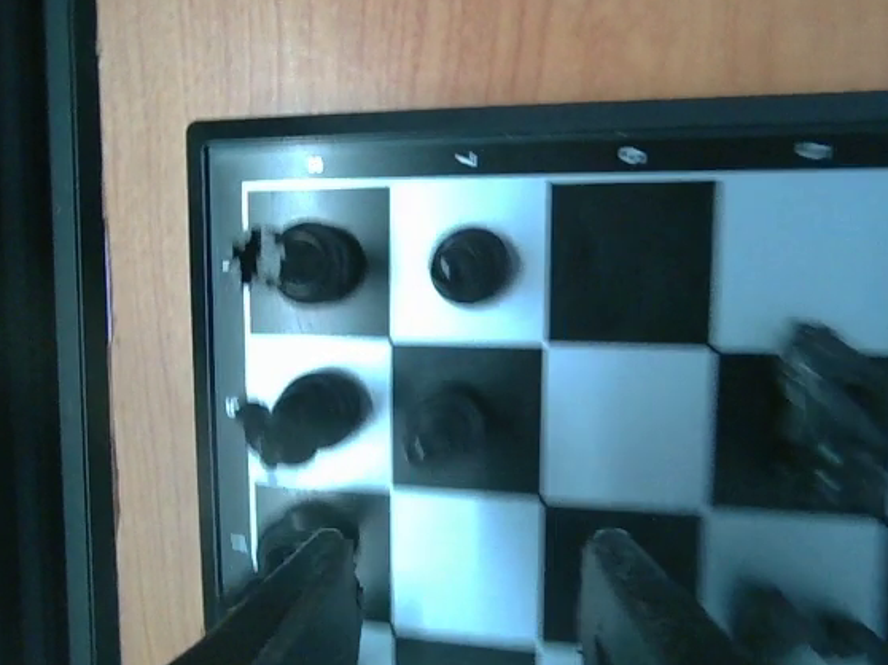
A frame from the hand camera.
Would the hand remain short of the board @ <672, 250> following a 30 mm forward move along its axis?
Yes.
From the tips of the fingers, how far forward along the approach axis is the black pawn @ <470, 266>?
40 mm.
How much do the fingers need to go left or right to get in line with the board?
Right 38 mm.
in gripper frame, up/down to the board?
Up 37 mm.
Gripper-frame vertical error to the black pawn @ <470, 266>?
Up 34 mm.
